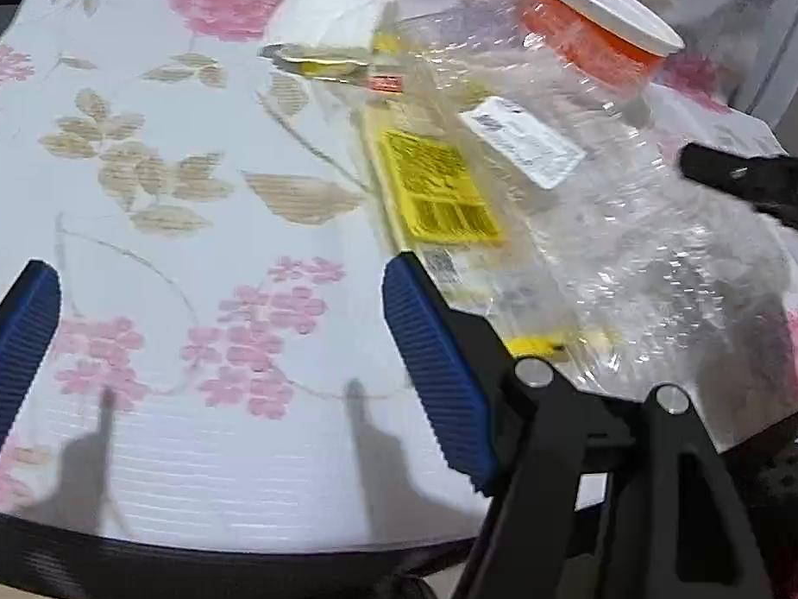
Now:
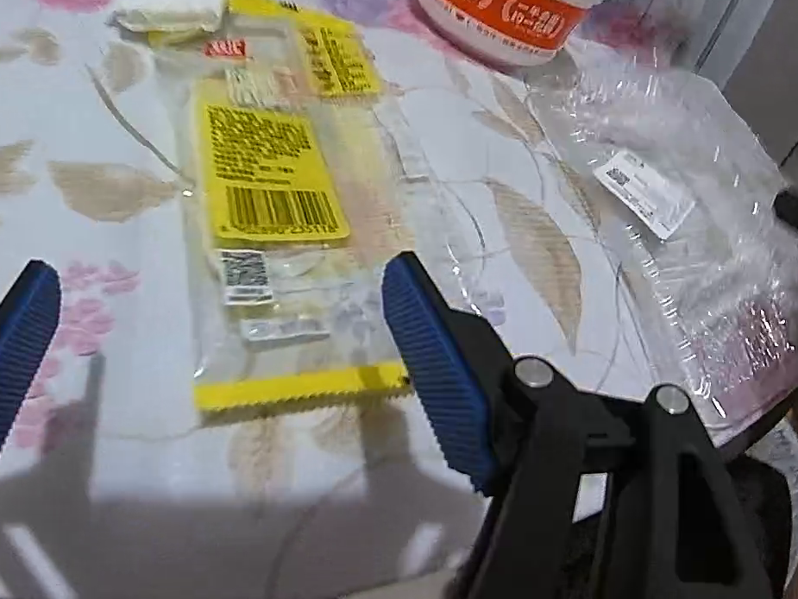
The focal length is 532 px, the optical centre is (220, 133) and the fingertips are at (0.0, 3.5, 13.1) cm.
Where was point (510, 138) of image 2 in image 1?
[609, 167]
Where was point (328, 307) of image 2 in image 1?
[493, 294]
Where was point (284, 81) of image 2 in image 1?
[435, 113]
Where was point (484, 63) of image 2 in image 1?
[580, 103]
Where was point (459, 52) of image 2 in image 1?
[559, 92]
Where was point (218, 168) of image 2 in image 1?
[404, 183]
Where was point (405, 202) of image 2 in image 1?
[542, 216]
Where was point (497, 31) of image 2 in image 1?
[590, 75]
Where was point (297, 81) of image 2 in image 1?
[445, 113]
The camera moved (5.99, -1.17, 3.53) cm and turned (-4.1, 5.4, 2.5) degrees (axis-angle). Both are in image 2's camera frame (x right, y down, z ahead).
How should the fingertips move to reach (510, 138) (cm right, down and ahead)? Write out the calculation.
Same point in image 1: (609, 167)
Lens distortion: too large to triangulate
Estimated depth ≈ 25.4 cm
Right of the camera ≈ 15.5 cm
Down from the camera ≈ 0.3 cm
Offset = (right, down, depth) − fingertips = (15.5, 0.3, 25.4) − (0.0, 3.5, 13.1) = (15.5, -3.2, 12.3) cm
Between the fingers? no
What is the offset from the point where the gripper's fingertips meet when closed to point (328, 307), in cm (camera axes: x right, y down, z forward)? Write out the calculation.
Same point in image 1: (493, 294)
Lens distortion: too large to triangulate
Estimated depth ≈ 17.1 cm
Right of the camera ≈ 3.7 cm
Down from the camera ≈ 5.9 cm
Offset = (right, down, depth) − fingertips = (3.7, 5.9, 17.1) − (0.0, 3.5, 13.1) = (3.7, 2.4, 4.0) cm
Between the fingers? no
